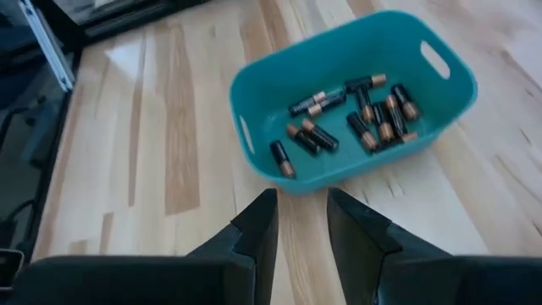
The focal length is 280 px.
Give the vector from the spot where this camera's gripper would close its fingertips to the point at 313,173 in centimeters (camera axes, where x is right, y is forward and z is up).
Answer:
(3.1, 19.3, 0.1)

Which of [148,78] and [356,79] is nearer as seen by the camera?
[356,79]

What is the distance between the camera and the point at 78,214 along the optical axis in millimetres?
359

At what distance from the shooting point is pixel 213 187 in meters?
0.329

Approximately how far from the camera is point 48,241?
0.350m

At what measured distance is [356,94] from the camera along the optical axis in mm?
328

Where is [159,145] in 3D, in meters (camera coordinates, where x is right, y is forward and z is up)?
(-0.162, 0.381, 0.016)

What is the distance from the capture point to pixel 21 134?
0.462 m

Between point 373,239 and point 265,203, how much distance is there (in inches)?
1.41

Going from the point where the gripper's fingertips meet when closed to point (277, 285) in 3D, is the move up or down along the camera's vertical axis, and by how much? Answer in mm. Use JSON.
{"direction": "down", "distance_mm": 104}

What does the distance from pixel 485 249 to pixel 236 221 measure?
0.842 ft

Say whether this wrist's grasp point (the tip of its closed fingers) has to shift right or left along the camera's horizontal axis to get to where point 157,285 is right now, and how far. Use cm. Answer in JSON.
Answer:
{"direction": "left", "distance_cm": 2.6}

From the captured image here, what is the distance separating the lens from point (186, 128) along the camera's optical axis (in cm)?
38.4

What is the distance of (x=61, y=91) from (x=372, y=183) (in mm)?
556

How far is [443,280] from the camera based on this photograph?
43 mm

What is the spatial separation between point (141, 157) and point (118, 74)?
205mm

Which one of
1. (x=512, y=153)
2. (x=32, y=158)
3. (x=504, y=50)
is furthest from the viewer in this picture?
(x=32, y=158)

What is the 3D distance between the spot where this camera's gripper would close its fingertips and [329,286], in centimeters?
17.8

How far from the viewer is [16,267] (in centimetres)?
32.4

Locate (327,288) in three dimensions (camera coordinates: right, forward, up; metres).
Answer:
(0.047, 0.250, -0.120)

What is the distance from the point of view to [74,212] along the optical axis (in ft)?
1.188

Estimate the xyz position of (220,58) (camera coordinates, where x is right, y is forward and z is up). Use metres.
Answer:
(-0.088, 0.437, 0.156)

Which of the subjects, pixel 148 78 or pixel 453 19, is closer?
pixel 453 19

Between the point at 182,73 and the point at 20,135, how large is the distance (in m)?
0.299

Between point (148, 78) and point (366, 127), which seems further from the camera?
point (148, 78)

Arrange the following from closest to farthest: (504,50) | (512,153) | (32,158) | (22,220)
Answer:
(512,153) → (504,50) → (22,220) → (32,158)

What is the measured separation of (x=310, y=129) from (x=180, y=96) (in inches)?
8.64
